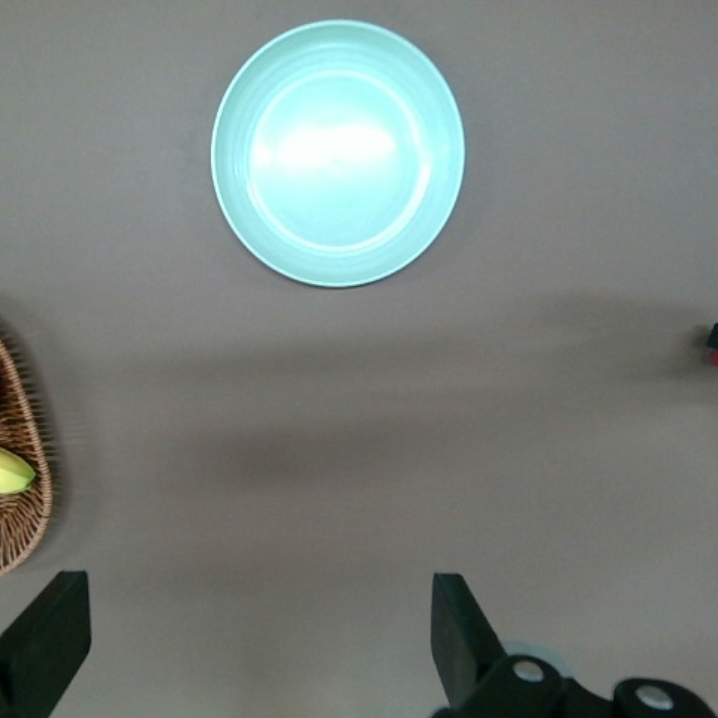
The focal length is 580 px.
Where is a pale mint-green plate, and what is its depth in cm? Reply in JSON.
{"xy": [340, 133], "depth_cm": 46.4}
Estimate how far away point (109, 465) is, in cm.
53.1
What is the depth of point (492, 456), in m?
0.528
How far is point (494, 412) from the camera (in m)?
0.519
